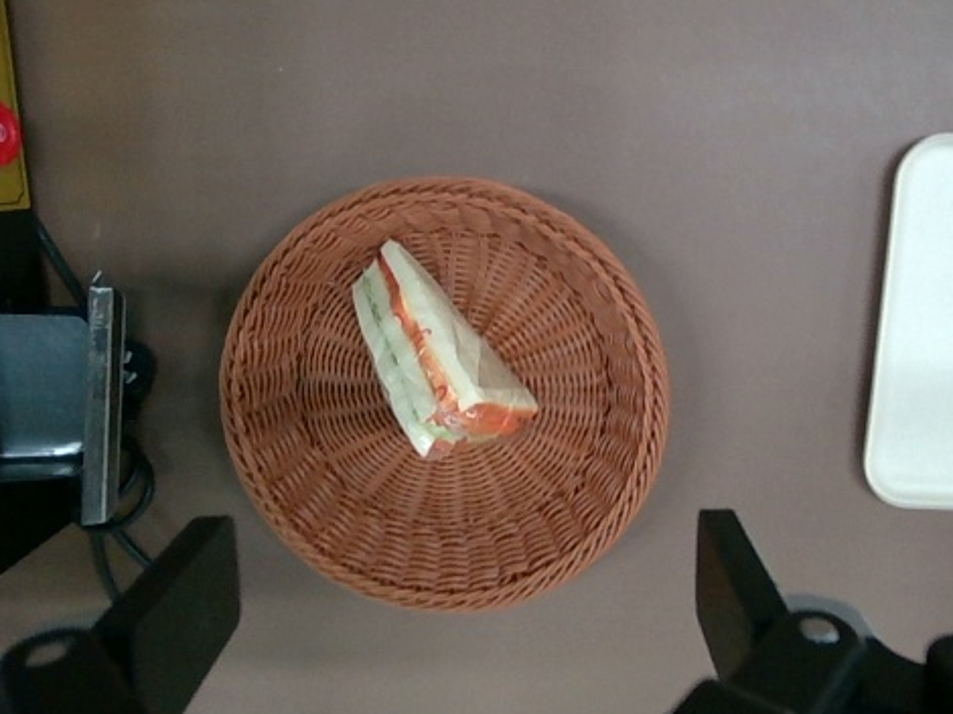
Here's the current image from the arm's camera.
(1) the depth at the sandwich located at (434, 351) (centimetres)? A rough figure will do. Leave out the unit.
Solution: 46
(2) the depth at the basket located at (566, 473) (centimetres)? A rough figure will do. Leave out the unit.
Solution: 56
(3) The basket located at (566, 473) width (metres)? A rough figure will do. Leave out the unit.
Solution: 0.29
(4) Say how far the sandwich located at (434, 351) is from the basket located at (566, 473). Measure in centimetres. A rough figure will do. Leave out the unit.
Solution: 16
